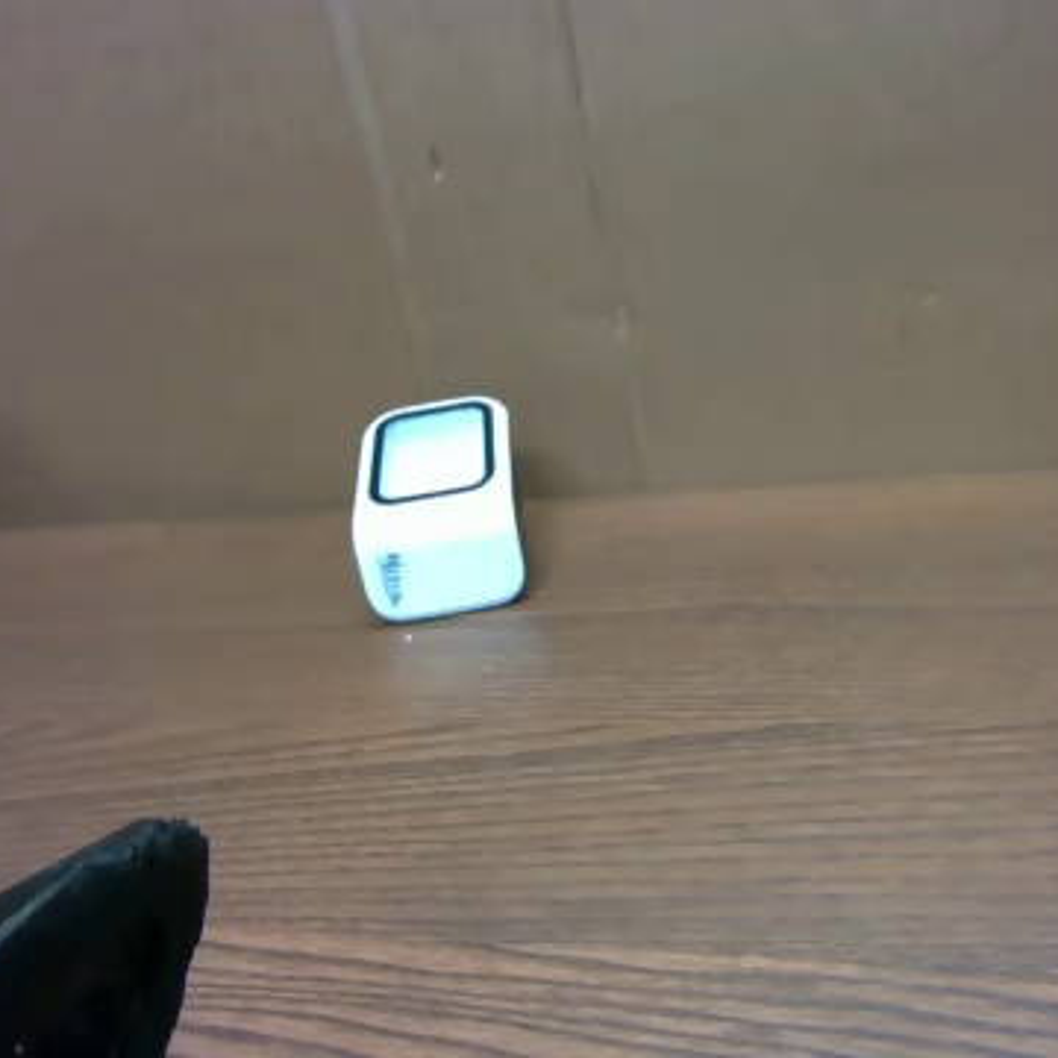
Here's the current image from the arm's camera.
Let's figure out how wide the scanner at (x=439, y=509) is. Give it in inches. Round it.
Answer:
3 in
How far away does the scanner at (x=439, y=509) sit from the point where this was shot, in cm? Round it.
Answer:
51 cm
